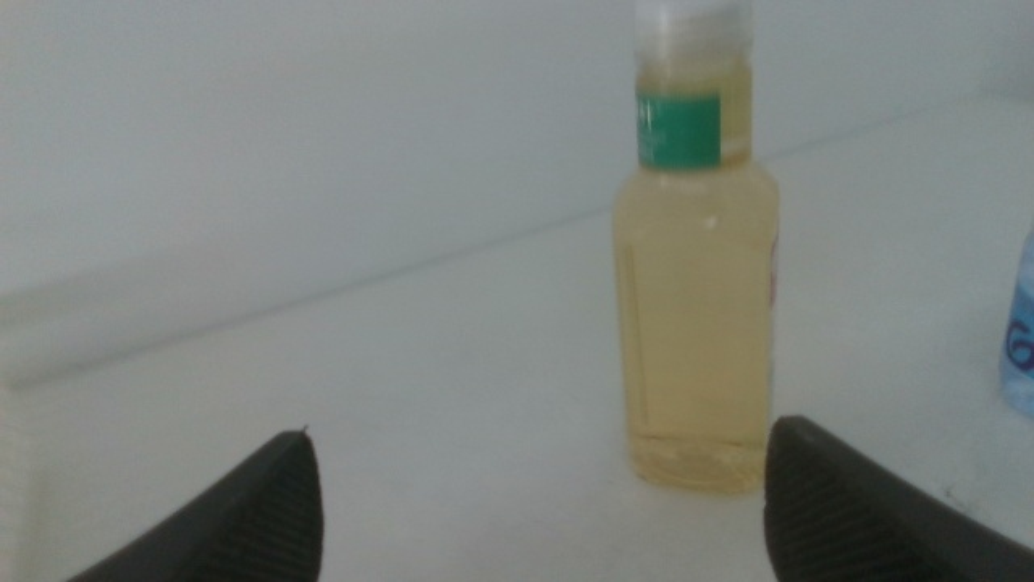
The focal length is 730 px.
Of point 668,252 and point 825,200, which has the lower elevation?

point 825,200

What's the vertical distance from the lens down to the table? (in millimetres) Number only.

246

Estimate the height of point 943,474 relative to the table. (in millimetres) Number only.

0

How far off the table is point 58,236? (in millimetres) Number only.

95

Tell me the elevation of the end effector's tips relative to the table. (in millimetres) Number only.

163

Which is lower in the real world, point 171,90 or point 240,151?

point 240,151

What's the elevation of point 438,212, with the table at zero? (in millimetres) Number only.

39

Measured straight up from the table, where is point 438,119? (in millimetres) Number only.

108

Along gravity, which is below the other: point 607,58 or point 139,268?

point 139,268

